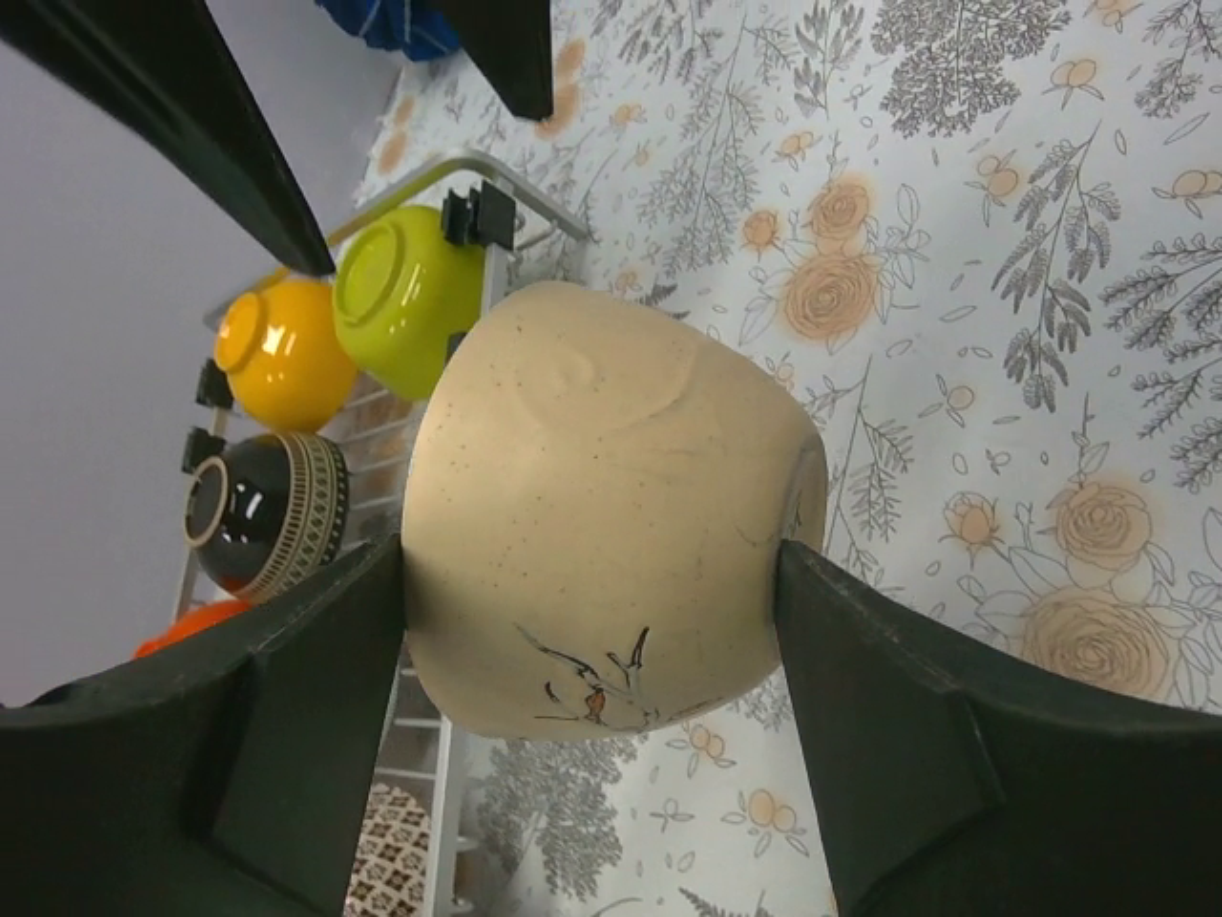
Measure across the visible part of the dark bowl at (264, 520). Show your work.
True size ≈ 9.5 cm
Edges: (195, 552), (345, 469)
Size in pixels = √((345 − 195)² + (552 − 469)²) = 171 px
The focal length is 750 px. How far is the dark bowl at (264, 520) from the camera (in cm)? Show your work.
Distance = focal length × true size ÷ size in pixels = 750 × 9.5 ÷ 171 = 41.7 cm
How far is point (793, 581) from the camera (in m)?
0.131
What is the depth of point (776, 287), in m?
0.346
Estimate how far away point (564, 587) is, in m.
0.133
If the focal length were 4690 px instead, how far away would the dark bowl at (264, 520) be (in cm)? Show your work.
Distance = focal length × true size ÷ size in pixels = 4690 × 9.5 ÷ 171 = 260.6 cm
